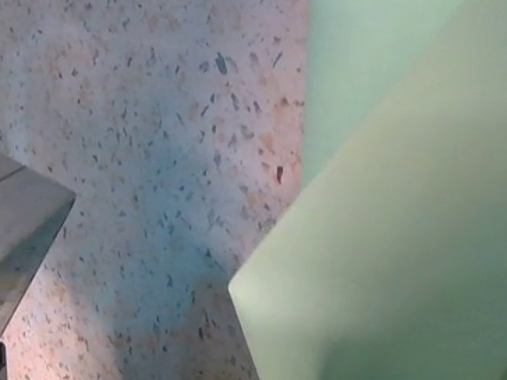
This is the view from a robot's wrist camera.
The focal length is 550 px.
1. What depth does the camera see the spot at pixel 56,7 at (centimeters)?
17.9 cm
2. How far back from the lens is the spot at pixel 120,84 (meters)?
0.158 m
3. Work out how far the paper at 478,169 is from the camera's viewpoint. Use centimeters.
8.0 cm
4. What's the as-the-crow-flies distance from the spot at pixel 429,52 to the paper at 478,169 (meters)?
0.021 m
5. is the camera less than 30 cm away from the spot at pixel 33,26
yes
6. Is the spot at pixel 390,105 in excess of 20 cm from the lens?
no
